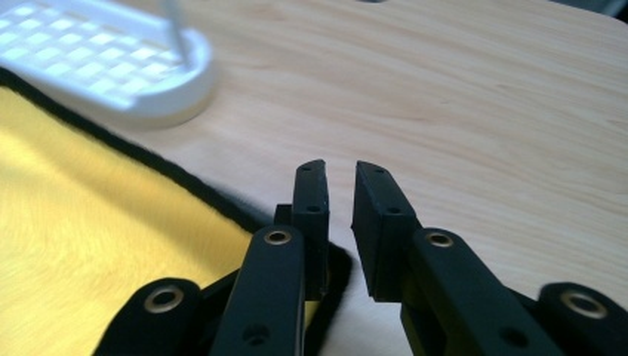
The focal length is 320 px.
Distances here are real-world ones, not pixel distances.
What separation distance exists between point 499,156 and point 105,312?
0.21m

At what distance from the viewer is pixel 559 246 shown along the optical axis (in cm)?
15.8

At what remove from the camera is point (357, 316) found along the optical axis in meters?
0.13

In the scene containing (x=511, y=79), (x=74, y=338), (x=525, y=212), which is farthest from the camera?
(x=511, y=79)

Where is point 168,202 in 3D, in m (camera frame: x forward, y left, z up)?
(0.154, 0.070, -0.012)

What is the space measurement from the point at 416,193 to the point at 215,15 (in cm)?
20.8

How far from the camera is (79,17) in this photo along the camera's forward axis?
213mm

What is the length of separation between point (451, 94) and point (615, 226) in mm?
117

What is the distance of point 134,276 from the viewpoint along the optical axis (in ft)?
0.44

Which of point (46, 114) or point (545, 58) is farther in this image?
point (545, 58)

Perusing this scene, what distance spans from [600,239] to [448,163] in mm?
82

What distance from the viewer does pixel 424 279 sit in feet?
0.21

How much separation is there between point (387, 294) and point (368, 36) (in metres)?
0.23

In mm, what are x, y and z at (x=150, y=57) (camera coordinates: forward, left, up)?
(197, 100, 74)

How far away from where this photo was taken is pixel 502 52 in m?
0.26

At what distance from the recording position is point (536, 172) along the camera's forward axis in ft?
0.61

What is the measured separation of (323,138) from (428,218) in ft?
0.24

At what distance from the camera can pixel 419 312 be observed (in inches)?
2.68

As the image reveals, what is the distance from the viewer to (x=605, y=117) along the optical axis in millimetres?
220

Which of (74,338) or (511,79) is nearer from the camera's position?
(74,338)

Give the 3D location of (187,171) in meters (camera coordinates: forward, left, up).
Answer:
(0.165, 0.065, 0.003)

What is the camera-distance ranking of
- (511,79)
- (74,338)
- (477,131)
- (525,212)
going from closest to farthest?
(74,338) < (525,212) < (477,131) < (511,79)
